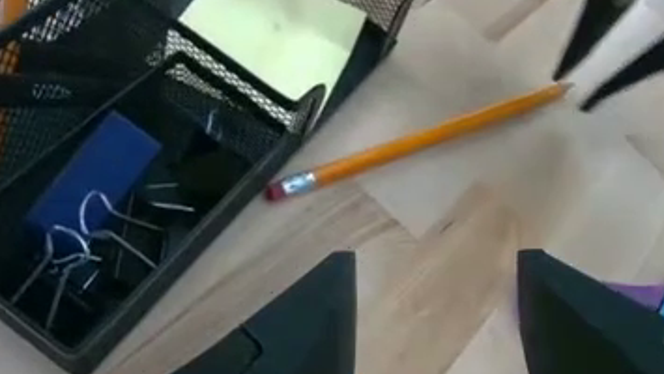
Does the spot at 535,212 appear deeper in the image than the spot at 79,195? True or false?
True.
Does the spot at 386,128 appear deeper in the image than the spot at 202,167? True or false?
True.
Does the spot at 520,172 appear deeper in the image than the spot at 290,354? True or false?
True.
Find the depth of the spot at 371,128. Round it. Spell it out.
Eleven inches.
